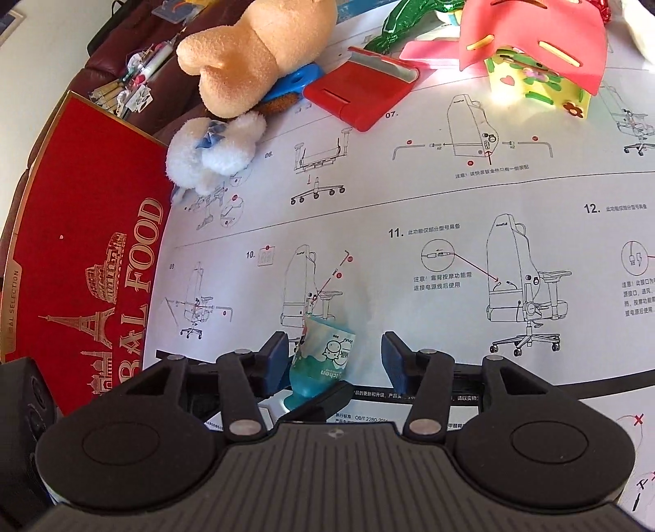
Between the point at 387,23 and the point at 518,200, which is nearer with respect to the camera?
the point at 518,200

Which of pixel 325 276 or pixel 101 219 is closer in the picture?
pixel 325 276

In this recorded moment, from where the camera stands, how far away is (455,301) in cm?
16.9

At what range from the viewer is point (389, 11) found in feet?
0.86

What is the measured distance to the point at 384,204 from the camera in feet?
0.69

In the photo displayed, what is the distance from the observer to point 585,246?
13.5 cm

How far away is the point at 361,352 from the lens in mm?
189

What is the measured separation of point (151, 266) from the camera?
33.5 cm

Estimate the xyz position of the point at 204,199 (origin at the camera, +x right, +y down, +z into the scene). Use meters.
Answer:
(-0.157, -0.078, 0.334)

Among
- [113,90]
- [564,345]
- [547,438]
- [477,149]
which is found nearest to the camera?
[547,438]

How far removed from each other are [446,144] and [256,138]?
0.622ft

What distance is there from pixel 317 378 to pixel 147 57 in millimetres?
1809

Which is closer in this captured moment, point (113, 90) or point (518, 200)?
point (518, 200)

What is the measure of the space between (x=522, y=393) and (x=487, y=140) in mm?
177

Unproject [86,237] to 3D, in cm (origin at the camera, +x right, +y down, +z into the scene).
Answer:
(-27.7, -3.1, 25.3)

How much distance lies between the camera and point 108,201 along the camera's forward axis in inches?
10.95

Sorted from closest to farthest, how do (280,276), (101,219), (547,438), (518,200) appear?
(547,438)
(518,200)
(280,276)
(101,219)

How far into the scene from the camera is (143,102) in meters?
0.93

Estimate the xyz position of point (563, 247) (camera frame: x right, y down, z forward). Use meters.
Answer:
(0.131, -0.010, 0.142)

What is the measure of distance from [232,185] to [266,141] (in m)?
0.06

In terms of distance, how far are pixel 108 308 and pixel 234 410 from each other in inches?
12.65

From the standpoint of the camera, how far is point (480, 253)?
16.9 cm

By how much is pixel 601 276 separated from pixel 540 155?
0.09 metres
